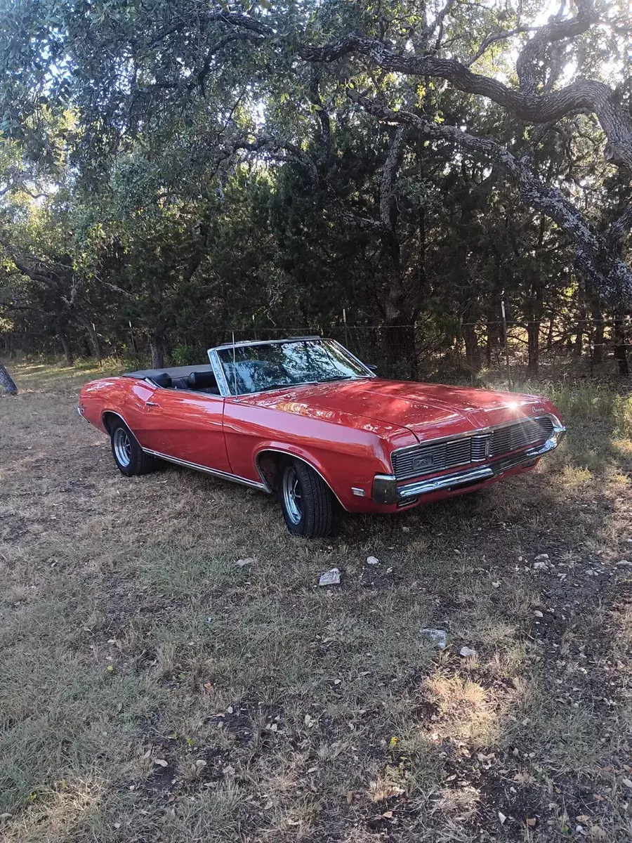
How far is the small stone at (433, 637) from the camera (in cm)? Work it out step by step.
Edge pixels: (423, 629), (443, 649)
Real size ≈ 14.9 cm
Apparent size = √((443 - 423)² + (649 - 629)²) = 28 px
Focal length ≈ 540 px
Depth = focal length · real size / apparent size = 540 · 14.9 / 28 = 287.4 cm
